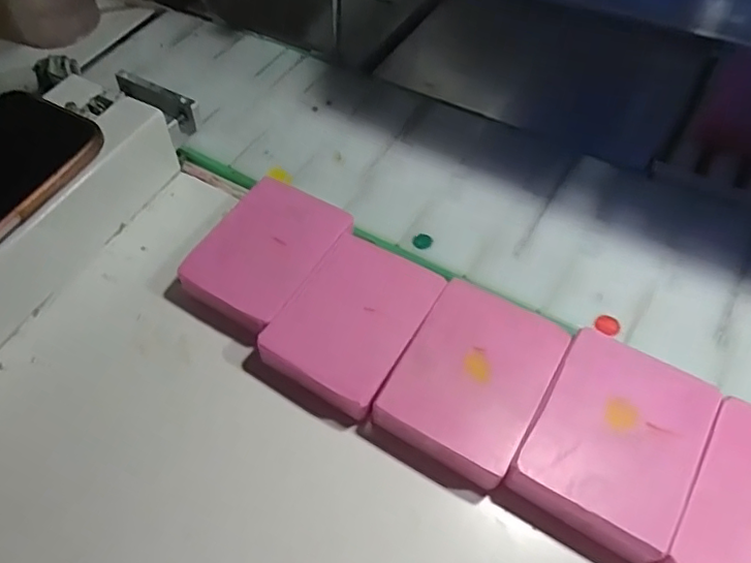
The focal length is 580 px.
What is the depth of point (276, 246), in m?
0.291
